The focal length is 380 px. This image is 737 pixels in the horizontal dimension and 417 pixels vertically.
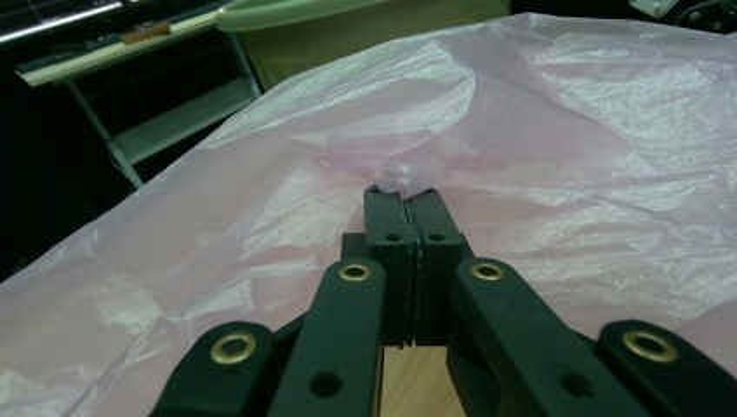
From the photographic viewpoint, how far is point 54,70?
48.32 inches

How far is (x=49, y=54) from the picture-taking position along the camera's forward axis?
1353 millimetres

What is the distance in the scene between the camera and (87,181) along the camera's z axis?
1768 millimetres

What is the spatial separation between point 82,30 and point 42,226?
0.802m

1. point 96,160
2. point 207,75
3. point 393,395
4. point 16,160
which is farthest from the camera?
point 207,75

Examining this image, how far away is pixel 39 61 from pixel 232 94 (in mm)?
852

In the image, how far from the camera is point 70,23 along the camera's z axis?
4.788ft

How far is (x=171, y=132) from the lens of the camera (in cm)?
187.2

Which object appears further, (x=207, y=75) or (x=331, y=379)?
(x=207, y=75)

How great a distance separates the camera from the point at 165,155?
2.069 meters

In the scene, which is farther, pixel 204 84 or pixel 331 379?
pixel 204 84

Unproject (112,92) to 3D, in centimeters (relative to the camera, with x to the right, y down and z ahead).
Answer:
(-119.2, -53.9, 173.7)

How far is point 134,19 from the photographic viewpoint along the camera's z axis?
162.9cm

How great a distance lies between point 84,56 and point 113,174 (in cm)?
66.5

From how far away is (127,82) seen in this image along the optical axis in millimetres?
1767

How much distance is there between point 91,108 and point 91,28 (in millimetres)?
321

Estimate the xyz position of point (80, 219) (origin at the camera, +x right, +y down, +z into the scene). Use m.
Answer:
(-1.149, 0.043, 1.492)
